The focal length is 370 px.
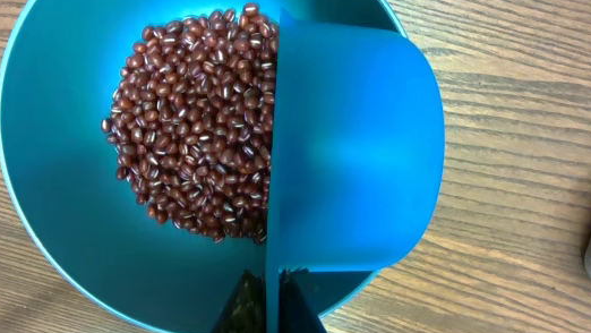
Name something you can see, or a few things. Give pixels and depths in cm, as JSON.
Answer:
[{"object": "beans", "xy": [196, 116], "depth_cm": 18.0}, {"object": "scoop", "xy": [353, 148], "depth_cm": 10.0}, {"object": "bowl", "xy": [31, 126], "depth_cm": 14.7}]

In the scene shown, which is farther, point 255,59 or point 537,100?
point 537,100

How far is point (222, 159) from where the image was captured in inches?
7.21

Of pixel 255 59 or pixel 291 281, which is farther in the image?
pixel 255 59

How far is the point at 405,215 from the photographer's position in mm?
108

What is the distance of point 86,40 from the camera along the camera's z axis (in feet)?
0.515

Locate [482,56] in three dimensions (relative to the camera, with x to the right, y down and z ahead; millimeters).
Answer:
(117, -69, 233)

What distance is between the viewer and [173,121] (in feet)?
0.602

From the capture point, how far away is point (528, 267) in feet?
0.864

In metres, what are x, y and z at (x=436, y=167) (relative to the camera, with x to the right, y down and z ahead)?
(0.041, 0.000, 0.109)

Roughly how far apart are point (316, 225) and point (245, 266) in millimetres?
103

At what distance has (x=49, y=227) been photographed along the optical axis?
0.151 metres

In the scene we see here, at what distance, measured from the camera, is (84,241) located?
0.162 metres

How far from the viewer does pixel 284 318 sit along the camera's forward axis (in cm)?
7.1

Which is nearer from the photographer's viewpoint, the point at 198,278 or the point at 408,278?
the point at 198,278

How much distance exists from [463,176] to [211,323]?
7.23 inches

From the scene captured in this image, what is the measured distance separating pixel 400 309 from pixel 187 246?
16.3 cm

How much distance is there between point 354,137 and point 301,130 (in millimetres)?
15
